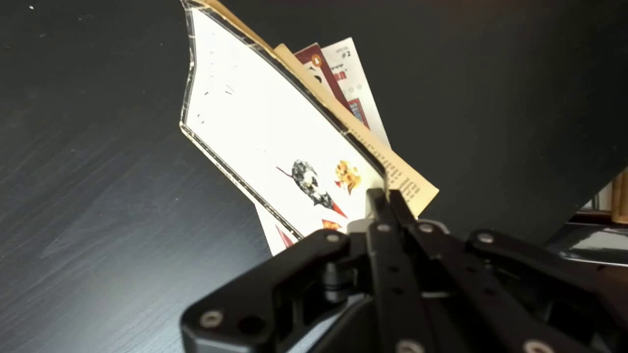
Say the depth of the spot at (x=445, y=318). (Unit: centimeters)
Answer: In this image, the depth of the spot at (x=445, y=318) is roughly 8.7 centimeters.
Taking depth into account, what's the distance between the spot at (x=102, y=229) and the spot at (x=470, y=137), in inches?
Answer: Straight-line distance, the spot at (x=102, y=229) to the spot at (x=470, y=137): 13.7 inches.
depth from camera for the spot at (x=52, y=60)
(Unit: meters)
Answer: Seen from the camera, the spot at (x=52, y=60) lies at a depth of 0.318 meters.
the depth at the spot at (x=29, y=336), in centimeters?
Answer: The spot at (x=29, y=336) has a depth from the camera of 29.8 centimeters.
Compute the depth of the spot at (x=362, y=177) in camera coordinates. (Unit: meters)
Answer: The range from the camera to the spot at (x=362, y=177) is 0.164 meters.
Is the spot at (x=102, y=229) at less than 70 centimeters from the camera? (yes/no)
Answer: yes
